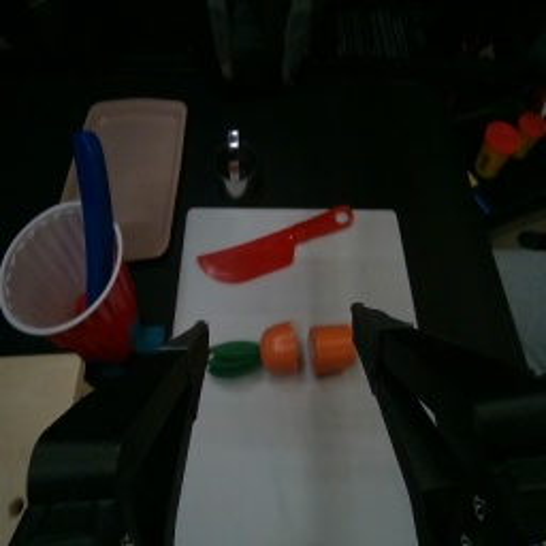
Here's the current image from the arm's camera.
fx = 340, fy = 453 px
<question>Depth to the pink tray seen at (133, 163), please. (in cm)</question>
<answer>Around 43 cm</answer>
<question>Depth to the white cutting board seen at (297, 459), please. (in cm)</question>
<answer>Around 30 cm</answer>
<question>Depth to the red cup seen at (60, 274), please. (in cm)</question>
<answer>Around 31 cm</answer>
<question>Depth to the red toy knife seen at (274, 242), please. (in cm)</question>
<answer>Around 39 cm</answer>
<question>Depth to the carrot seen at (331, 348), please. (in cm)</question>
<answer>Around 31 cm</answer>
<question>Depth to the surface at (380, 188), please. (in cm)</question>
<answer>Around 42 cm</answer>
